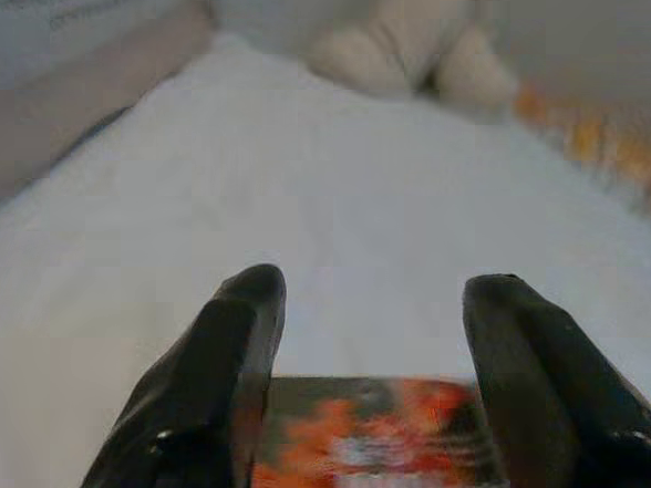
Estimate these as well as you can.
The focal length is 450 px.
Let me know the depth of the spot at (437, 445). It's 0.233m away.
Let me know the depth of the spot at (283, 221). It's 0.414m away.
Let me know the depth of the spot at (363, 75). It's 0.888m away.
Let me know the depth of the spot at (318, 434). It's 0.226m away.
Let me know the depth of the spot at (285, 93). It's 0.779m away.
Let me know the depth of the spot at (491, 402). It's 0.086m away.
